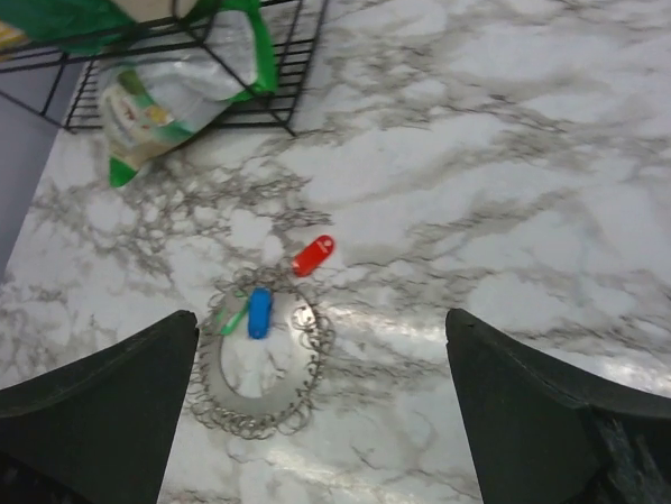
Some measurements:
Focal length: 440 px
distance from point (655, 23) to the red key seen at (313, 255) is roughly 12.7in
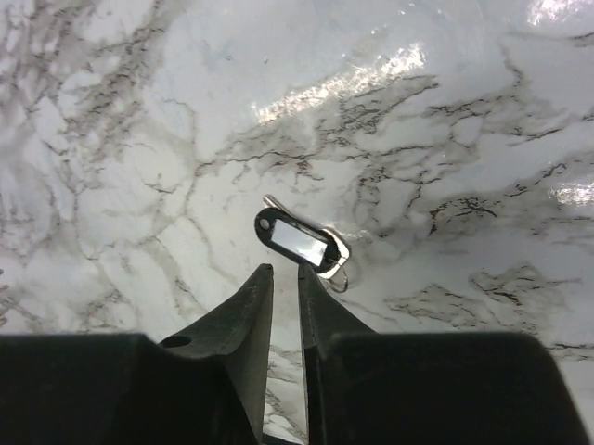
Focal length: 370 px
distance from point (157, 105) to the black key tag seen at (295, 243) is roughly 4.4in
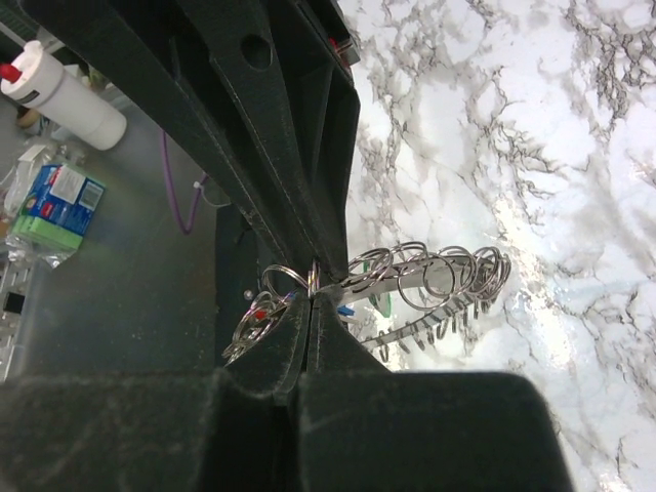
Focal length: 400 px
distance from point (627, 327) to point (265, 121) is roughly 13.0in
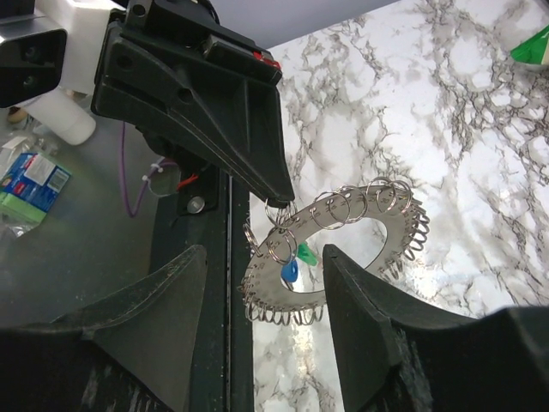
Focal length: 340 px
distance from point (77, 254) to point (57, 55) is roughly 18.5in
